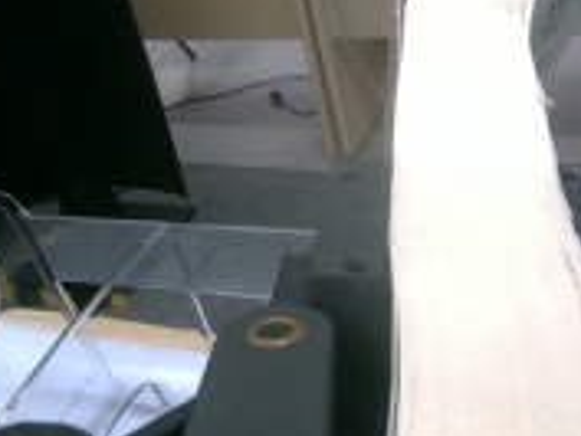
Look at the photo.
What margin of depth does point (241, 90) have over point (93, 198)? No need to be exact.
0.6 meters.

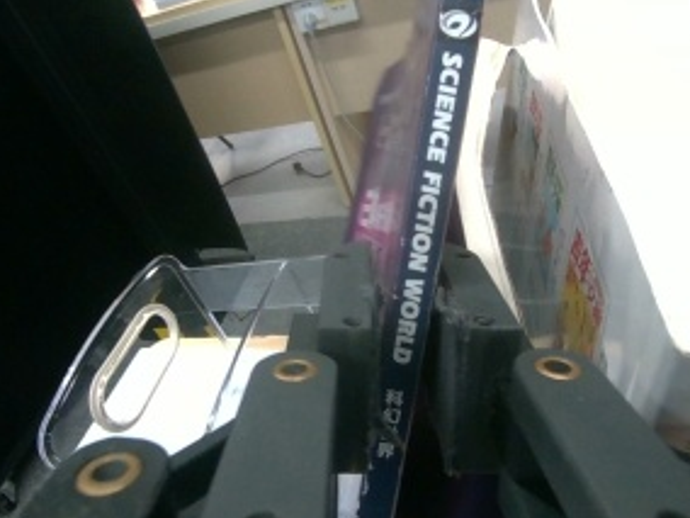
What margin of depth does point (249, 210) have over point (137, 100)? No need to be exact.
0.8 meters.

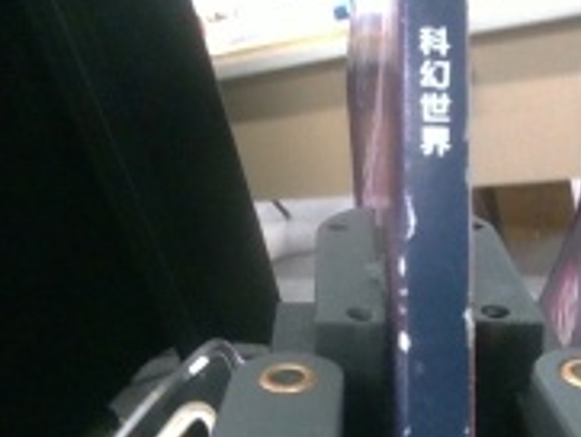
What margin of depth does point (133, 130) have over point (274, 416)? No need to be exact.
1.3 meters.

